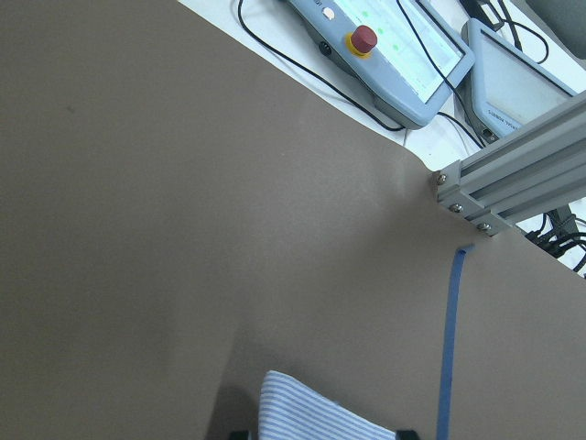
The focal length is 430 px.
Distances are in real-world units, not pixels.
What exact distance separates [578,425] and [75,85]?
43.2cm

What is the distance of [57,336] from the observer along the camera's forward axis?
185 mm

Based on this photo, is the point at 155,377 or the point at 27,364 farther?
the point at 155,377

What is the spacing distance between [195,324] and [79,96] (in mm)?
136

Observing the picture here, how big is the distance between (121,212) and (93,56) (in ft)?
0.31

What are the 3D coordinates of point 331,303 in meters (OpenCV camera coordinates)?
(0.024, 0.050, 0.261)

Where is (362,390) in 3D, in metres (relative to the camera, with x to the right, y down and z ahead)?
(0.040, 0.098, 0.250)

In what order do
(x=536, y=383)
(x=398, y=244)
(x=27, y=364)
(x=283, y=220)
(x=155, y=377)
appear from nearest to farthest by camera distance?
1. (x=27, y=364)
2. (x=155, y=377)
3. (x=283, y=220)
4. (x=398, y=244)
5. (x=536, y=383)

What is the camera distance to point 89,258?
0.20 metres

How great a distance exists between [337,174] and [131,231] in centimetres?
14.7

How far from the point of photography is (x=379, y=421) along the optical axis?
24.8 centimetres

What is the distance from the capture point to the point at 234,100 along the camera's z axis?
0.921ft

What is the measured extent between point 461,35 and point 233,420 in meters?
0.68

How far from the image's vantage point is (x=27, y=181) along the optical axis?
0.660ft

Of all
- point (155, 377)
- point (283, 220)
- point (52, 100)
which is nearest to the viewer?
point (155, 377)

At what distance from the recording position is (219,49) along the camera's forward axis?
0.951 ft

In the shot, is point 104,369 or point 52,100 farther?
point 52,100

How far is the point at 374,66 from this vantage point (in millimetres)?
495

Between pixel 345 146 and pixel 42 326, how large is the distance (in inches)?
8.79

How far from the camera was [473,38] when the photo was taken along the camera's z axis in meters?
0.65

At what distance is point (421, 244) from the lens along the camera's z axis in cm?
32.0

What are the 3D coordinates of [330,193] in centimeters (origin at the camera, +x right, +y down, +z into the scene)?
(2.6, -2.0, 29.3)

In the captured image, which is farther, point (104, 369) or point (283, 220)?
point (283, 220)
